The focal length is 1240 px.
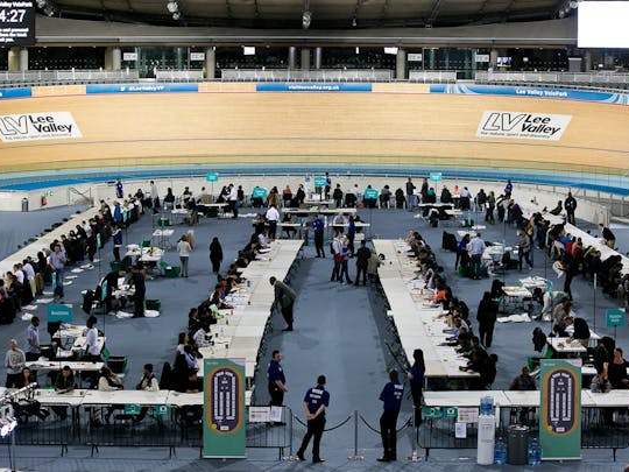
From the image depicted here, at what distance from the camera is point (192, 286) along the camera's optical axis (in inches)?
1325

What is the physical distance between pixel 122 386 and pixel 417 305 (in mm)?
7968

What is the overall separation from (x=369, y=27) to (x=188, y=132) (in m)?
17.1

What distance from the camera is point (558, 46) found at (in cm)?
7279

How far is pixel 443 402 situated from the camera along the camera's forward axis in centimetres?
2016

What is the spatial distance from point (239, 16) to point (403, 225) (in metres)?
30.4

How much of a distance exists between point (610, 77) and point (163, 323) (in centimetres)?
3689

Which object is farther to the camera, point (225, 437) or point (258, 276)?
point (258, 276)

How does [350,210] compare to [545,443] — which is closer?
[545,443]

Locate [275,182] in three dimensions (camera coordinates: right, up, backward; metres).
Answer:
(-1.67, 2.29, -53.06)

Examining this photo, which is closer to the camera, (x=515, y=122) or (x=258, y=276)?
(x=258, y=276)

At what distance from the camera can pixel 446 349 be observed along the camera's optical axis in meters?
23.6

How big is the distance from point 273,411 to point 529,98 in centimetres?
4336

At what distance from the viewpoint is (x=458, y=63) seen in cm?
7288

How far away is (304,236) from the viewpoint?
137 ft

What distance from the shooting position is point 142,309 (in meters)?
29.8

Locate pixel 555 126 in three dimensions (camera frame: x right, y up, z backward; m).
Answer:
(11.46, 5.22, -58.90)

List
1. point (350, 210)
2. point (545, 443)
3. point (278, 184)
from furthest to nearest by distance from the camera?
point (278, 184)
point (350, 210)
point (545, 443)

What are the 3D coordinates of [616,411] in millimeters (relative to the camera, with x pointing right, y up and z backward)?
(5062, -2946, -20692)

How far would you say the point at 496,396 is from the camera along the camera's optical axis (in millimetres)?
20457

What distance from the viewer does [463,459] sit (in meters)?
19.5

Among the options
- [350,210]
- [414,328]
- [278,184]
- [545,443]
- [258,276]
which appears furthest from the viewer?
[278,184]

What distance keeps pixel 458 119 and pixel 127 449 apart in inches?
1719
